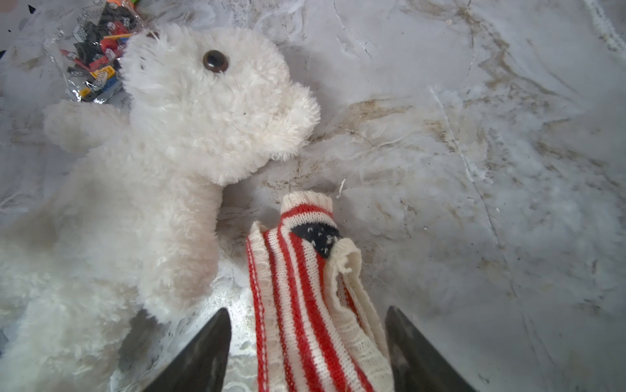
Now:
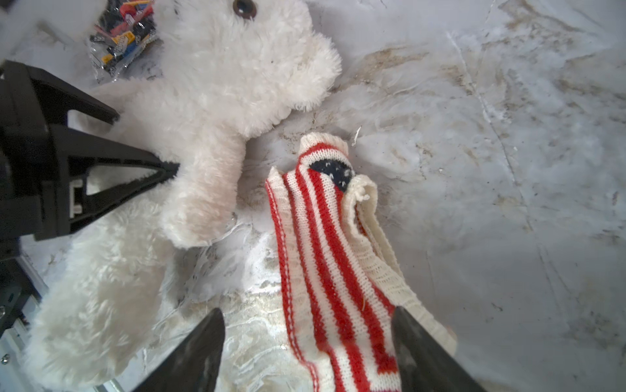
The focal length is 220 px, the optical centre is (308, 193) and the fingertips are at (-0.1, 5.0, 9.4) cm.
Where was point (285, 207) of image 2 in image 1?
[265, 274]
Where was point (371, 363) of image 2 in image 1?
out of view
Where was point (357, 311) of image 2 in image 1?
out of view
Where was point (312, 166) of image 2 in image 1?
[294, 230]
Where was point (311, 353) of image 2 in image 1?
out of view
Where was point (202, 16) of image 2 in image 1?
[168, 71]
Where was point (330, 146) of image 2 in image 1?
[313, 207]
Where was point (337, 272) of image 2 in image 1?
[318, 352]
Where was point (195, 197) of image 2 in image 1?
[179, 258]
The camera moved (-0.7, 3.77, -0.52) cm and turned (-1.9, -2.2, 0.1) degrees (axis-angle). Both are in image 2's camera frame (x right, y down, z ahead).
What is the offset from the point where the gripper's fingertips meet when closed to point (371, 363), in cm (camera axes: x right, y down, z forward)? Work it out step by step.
In image 1: out of view, so can't triangulate
Estimated depth ≈ 11.6 cm
Right of the camera ≈ 3.3 cm
Down from the camera ≈ 8.4 cm
From the fingertips = (right, down, depth) - fingertips = (3.3, 8.4, 11.6) - (-0.1, 5.0, 9.4) = (3.4, 3.4, 2.2) cm
Between the fingers? no
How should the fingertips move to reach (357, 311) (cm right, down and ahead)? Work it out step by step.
In image 1: out of view, so can't triangulate
Estimated depth ≈ 12.8 cm
Right of the camera ≈ 2.9 cm
Down from the camera ≈ 6.4 cm
From the fingertips = (right, down, depth) - fingertips = (2.9, 6.4, 12.8) - (-0.1, 5.0, 9.4) = (3.0, 1.4, 3.4) cm
Between the fingers? no
